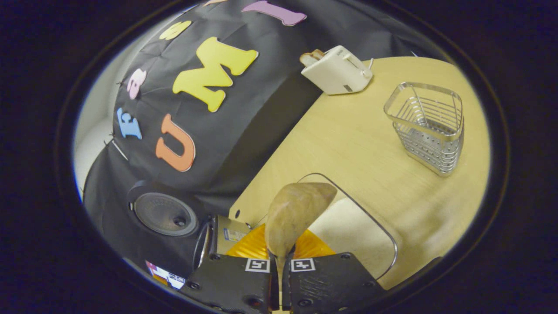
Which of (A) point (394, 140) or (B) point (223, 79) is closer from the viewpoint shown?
(A) point (394, 140)

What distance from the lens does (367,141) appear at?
25.6cm

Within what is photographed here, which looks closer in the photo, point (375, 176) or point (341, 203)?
point (375, 176)

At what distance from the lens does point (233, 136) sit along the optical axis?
2.063ft

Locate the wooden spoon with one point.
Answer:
(293, 213)

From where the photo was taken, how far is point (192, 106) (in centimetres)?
53.1

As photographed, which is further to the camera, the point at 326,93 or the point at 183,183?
the point at 183,183

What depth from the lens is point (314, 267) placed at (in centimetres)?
6.3

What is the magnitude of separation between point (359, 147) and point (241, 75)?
1.747 feet

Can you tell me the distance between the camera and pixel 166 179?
773 millimetres

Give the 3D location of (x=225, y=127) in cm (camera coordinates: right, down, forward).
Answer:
(-23.4, -22.0, 60.4)

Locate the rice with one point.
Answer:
(348, 226)

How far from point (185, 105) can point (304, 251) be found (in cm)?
75.9

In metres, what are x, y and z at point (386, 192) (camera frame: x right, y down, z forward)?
(0.174, 0.040, 0.175)

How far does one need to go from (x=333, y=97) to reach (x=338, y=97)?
0.124ft

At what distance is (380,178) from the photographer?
19.7 cm

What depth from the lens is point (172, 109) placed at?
528mm

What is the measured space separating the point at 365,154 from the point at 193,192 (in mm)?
975

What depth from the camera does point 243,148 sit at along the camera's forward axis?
2.232 ft
